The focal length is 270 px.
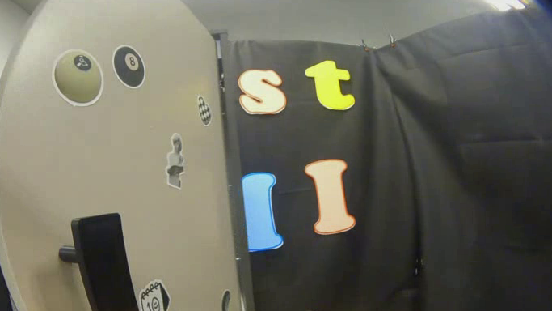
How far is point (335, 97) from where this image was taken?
1081 millimetres

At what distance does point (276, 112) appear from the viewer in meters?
0.998

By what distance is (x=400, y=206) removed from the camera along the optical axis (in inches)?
36.90

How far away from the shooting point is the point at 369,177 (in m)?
1.001

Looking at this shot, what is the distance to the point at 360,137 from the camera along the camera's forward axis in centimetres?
104.1

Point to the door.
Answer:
(127, 179)

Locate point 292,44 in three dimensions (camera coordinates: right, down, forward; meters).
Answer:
(0.096, -0.608, 1.142)

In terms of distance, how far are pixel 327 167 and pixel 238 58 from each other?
0.629 metres

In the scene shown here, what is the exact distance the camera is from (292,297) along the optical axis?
2.637ft

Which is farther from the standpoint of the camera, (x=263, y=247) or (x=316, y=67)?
(x=316, y=67)

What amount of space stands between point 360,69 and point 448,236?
2.972 feet

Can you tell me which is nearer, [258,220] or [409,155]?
[258,220]

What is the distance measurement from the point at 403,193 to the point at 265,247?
60.3 centimetres

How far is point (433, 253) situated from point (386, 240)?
0.681 ft

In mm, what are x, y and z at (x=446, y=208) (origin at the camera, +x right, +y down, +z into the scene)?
(644, 176, 796)

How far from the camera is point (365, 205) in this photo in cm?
96.3

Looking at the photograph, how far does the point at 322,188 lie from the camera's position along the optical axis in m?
0.946

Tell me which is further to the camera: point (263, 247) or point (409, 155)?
point (409, 155)
